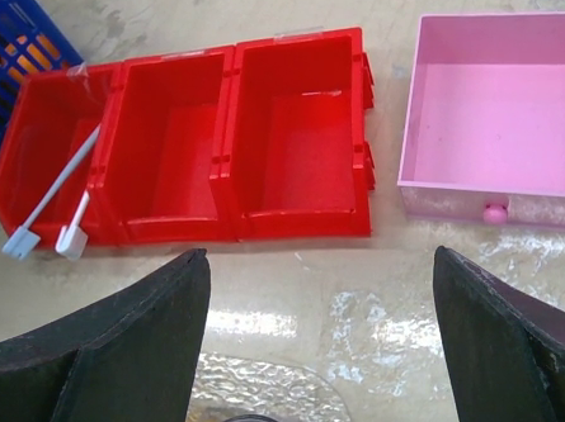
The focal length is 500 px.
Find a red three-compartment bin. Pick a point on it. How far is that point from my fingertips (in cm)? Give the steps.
Where the fingertips would meet: at (318, 259), depth ≈ 14.9 cm
Red three-compartment bin: at (230, 143), depth ≈ 42.3 cm
Forward = object depth - fingertip depth = 42.3 - 14.9 = 27.4 cm
Right of the fingertips ≈ -7.7 cm
Down from the fingertips ≈ -6.5 cm
Distance = √(forward² + right² + down²) = √(27.4² + (-7.7)² + (-6.5)²) = 29.2 cm
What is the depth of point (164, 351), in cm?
10.7
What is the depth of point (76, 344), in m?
0.077
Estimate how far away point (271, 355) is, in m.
0.428
